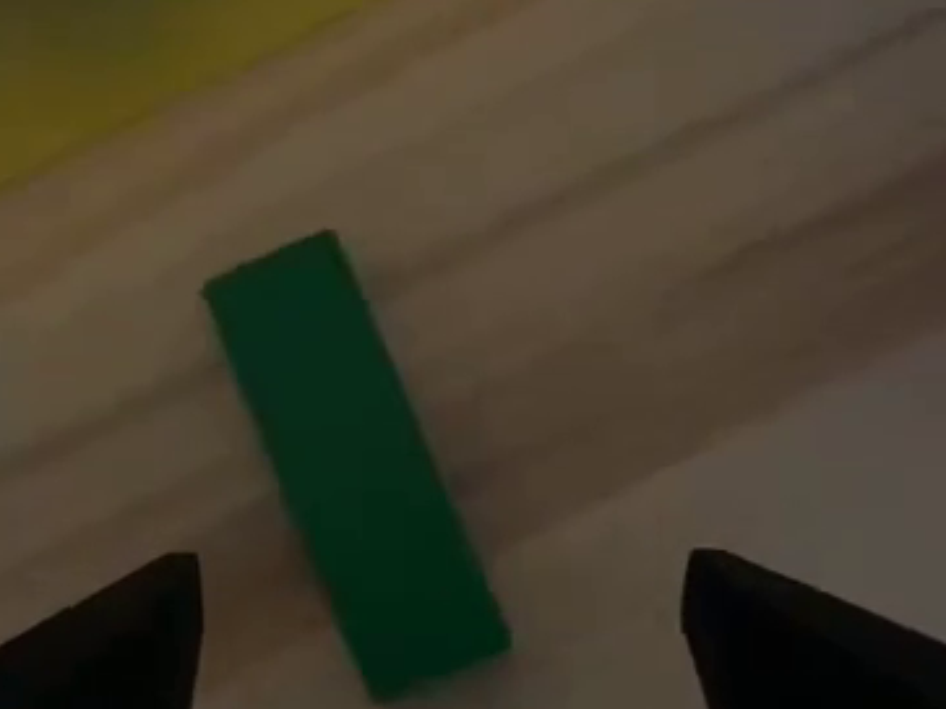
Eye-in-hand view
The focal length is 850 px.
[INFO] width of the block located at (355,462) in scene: 0.026 meters.
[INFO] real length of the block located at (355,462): 0.078 meters.
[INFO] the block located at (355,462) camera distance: 0.144 meters.
